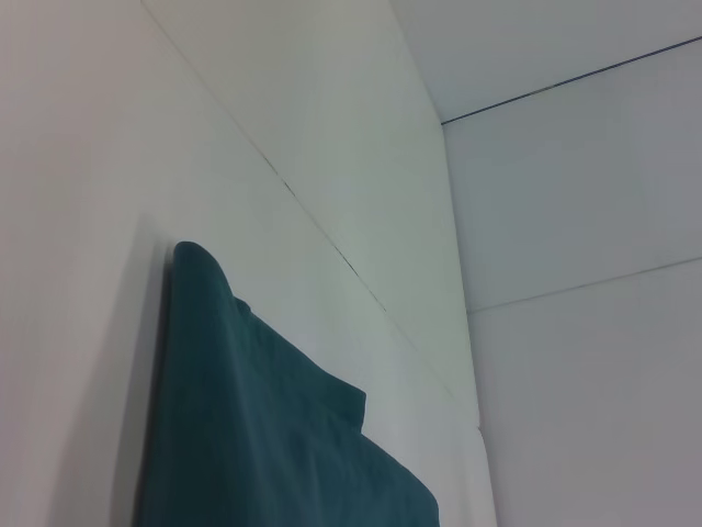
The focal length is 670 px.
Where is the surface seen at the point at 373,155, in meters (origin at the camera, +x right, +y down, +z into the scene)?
(0.032, -0.123, 0.727)

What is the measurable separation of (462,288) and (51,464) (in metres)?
0.872

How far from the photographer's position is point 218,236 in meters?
0.364

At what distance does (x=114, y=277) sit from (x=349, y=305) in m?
0.282

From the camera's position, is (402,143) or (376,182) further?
(402,143)

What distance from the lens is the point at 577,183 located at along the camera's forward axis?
105.6 centimetres

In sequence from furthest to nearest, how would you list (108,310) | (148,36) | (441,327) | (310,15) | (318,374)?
(441,327) > (310,15) > (318,374) > (148,36) > (108,310)

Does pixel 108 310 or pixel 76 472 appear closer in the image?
pixel 76 472

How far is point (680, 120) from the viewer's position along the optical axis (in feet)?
3.383

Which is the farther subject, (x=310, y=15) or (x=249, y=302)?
(x=310, y=15)

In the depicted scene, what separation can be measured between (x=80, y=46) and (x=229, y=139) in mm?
124

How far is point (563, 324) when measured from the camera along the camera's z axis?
962 mm

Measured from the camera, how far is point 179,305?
0.290 meters

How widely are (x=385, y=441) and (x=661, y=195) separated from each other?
2.200 feet

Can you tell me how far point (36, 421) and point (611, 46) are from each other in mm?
1098

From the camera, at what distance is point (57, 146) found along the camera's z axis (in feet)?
0.861

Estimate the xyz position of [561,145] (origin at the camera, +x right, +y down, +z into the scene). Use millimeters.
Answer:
(355, -201, 1100)

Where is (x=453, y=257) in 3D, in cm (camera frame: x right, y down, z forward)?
(16.9, -1.7, 103.2)

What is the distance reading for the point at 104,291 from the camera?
0.875 ft

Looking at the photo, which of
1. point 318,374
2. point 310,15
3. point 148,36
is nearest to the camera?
point 148,36

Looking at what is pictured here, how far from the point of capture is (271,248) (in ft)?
1.392

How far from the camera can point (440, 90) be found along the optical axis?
1.153 m

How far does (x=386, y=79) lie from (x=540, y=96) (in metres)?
0.405
